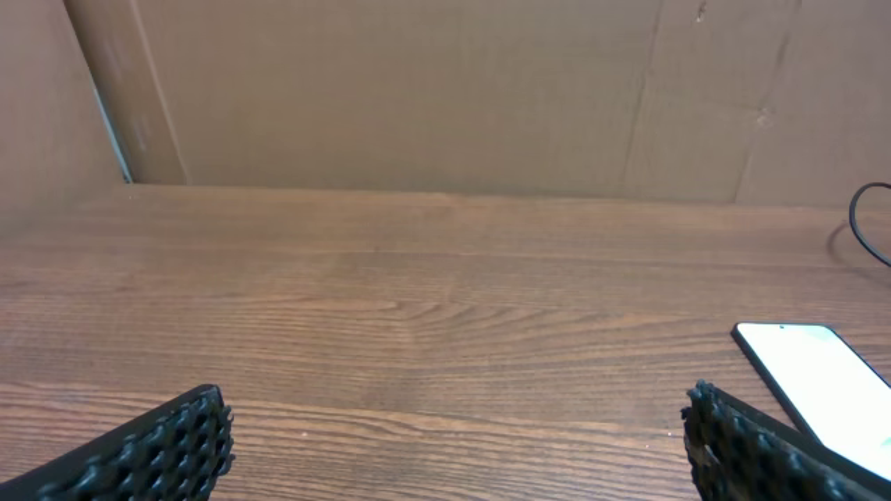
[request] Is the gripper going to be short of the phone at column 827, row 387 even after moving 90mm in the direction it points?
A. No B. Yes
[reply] B
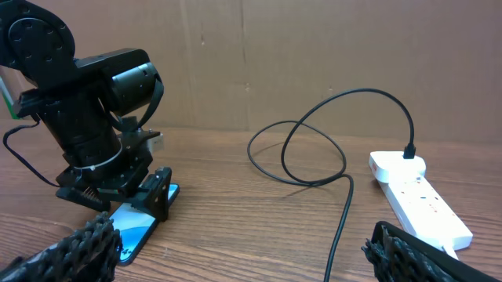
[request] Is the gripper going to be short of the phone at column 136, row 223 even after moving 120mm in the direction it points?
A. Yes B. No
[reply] A
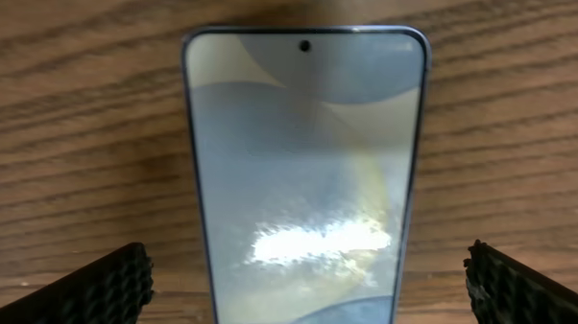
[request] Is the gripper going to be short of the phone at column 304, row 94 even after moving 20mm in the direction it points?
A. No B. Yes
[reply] B
